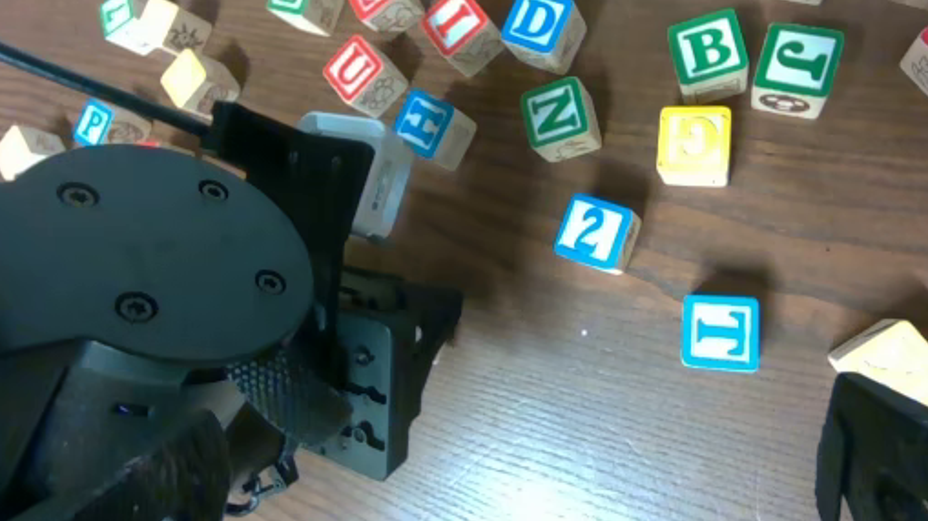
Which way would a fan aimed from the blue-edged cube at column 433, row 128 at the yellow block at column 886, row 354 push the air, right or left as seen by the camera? right
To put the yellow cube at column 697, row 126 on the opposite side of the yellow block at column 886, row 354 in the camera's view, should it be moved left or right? right
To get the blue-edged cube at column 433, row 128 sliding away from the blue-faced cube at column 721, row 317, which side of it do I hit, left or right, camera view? right
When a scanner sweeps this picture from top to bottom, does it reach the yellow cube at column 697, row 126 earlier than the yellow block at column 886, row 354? yes
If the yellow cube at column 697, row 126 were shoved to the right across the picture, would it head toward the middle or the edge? the edge
